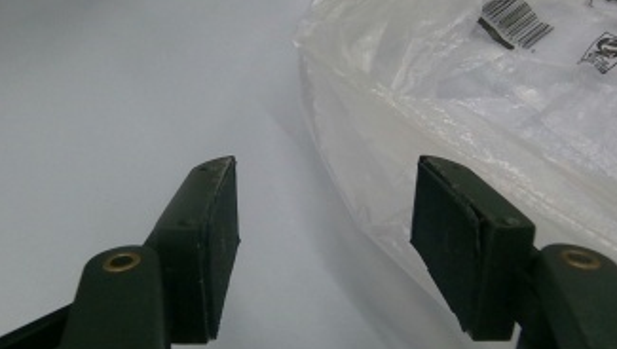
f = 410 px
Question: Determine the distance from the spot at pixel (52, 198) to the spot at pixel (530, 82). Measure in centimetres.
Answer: 23.7

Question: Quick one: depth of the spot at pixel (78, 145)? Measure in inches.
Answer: 8.6

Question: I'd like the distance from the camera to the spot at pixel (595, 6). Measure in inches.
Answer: 8.3

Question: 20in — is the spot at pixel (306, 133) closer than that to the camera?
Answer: Yes

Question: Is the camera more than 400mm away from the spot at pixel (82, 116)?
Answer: No

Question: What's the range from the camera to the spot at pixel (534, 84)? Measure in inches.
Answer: 7.5

